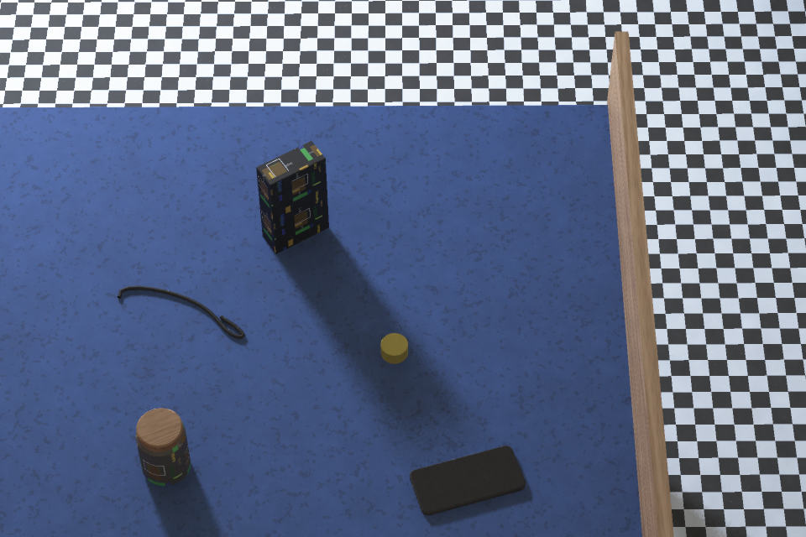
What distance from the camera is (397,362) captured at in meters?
2.973

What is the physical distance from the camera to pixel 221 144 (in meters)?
3.215

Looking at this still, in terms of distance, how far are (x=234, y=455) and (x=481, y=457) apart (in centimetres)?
33.6

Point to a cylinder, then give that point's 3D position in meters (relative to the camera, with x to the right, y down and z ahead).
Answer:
(394,348), at (-0.012, 0.112, 2.965)

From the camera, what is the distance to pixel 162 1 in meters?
4.635

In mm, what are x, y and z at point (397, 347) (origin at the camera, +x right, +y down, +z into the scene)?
(-8, 111, 2966)

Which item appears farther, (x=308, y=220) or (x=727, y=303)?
(x=727, y=303)

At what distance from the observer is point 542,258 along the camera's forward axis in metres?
3.086

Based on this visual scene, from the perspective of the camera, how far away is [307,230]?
121.75 inches

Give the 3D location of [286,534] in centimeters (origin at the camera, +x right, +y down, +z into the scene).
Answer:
(-15.5, 35.4, 281.4)

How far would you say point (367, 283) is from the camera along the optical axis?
3.060 meters

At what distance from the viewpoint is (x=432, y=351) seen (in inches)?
117.67

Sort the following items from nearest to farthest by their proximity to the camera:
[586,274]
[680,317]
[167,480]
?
[167,480] < [586,274] < [680,317]

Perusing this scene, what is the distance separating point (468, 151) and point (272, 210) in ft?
1.179

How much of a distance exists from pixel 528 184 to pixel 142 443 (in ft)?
2.441

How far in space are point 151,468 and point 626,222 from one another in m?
0.750

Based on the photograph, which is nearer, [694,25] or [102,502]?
[102,502]

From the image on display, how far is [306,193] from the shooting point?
3.024 metres
